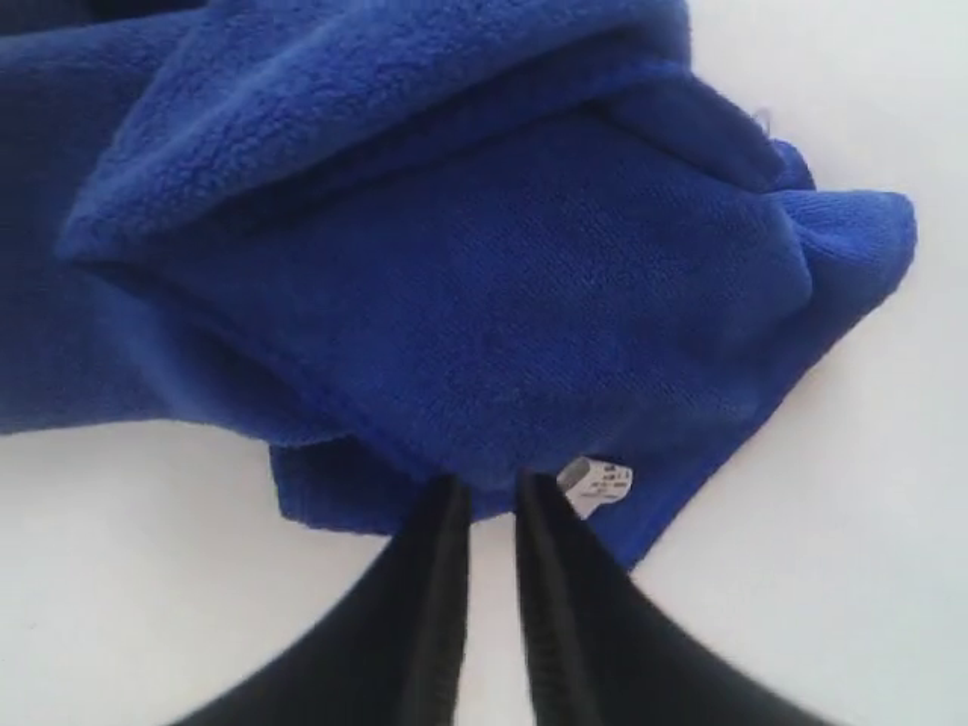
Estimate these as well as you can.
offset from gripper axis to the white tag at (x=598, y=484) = 3.0 cm to the right, then 3.7 cm down
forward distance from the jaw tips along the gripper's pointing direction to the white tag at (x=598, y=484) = 7.2 cm
